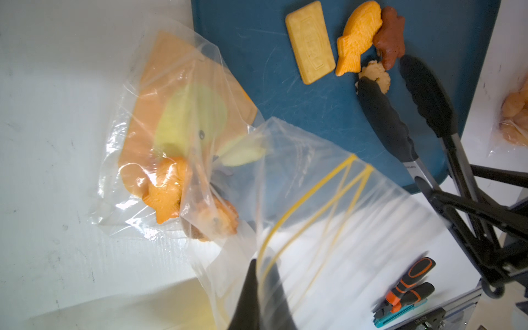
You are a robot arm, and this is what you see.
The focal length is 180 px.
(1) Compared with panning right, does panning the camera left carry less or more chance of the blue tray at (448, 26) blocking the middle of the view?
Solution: less
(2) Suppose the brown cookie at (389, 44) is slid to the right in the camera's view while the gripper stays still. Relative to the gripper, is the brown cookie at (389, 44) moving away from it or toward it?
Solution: away from it
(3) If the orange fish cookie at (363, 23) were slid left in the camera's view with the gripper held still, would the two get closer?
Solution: yes
